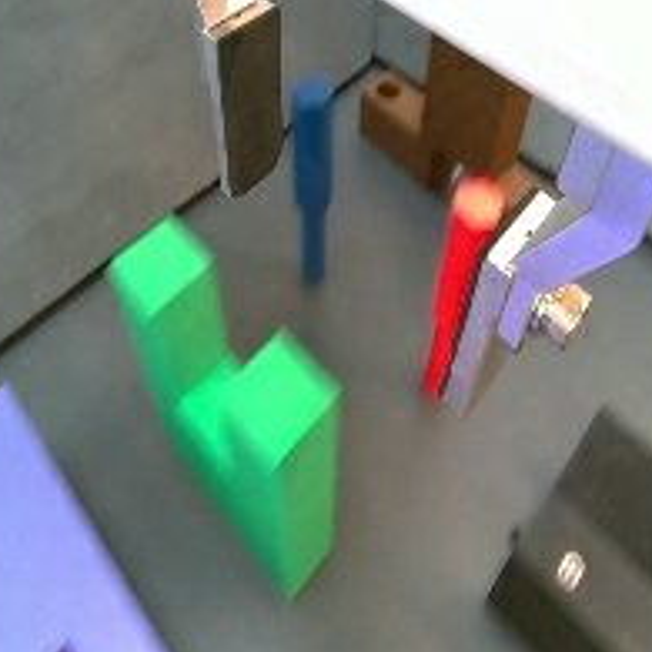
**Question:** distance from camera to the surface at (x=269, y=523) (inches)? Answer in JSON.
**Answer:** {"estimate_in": 8.1}

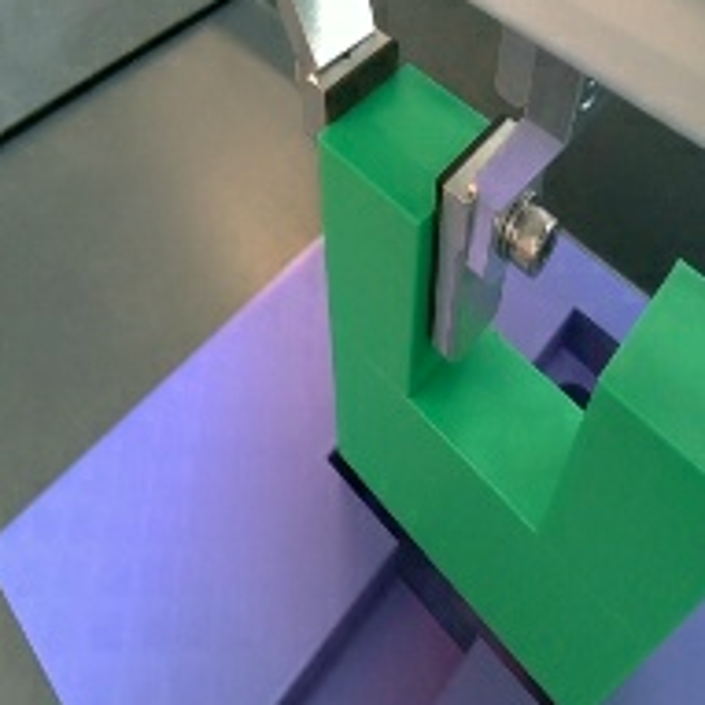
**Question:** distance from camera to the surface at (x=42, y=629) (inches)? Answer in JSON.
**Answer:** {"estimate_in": 7.0}

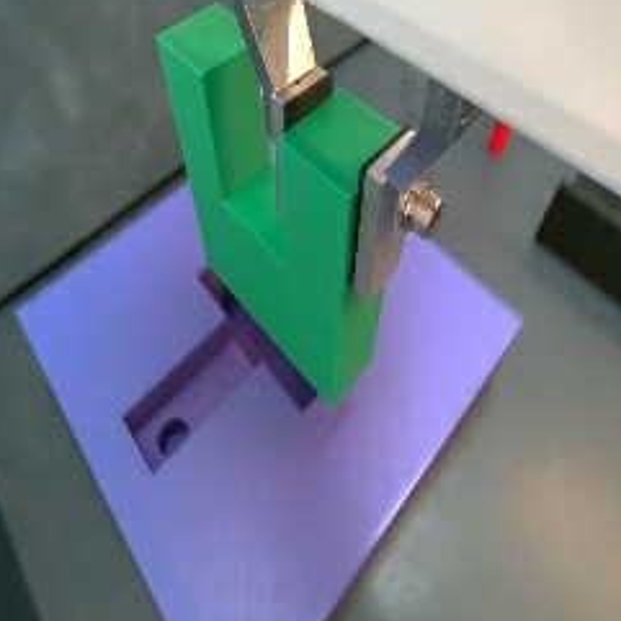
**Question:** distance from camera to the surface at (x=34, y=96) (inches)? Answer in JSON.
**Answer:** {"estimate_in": 12.8}

